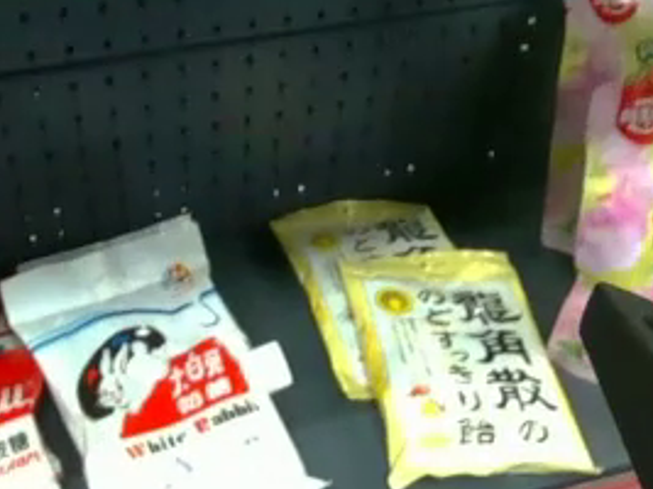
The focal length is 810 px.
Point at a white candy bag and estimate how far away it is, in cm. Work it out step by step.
Position in the image: (125, 326)
Endpoints: (72, 434), (248, 348)
Apparent span = √((248 − 72)² + (434 − 348)²) = 196 px
Real span ≈ 12.3 cm
Depth = focal length × real span / apparent span = 810 × 12.3 / 196 = 50.8 cm
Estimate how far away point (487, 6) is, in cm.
57.4
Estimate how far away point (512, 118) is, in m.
0.651
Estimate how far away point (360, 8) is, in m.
0.547
